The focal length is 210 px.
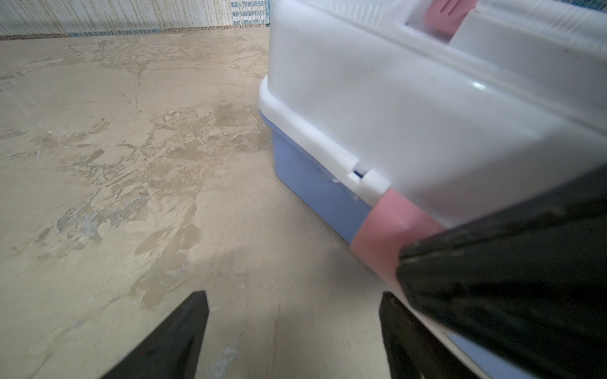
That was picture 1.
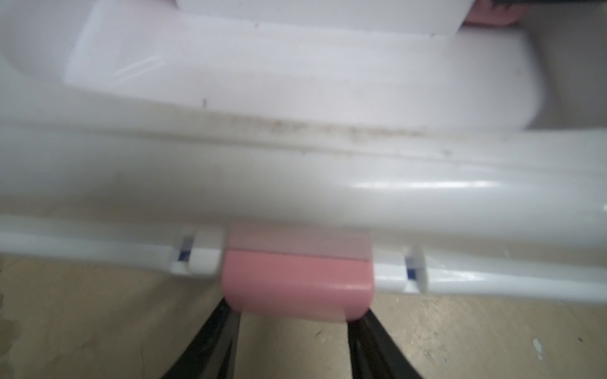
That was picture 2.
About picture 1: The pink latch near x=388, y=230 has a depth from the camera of 8 centimetres.
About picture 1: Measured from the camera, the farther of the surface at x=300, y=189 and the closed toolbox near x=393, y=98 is the surface at x=300, y=189.
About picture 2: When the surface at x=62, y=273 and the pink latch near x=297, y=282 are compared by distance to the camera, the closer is the pink latch near x=297, y=282.
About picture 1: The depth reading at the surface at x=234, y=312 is 14 centimetres.
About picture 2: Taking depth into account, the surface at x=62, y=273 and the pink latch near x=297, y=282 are 18 centimetres apart.
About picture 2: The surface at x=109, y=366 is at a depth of 13 centimetres.
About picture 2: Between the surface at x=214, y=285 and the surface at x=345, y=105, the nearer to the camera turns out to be the surface at x=345, y=105.
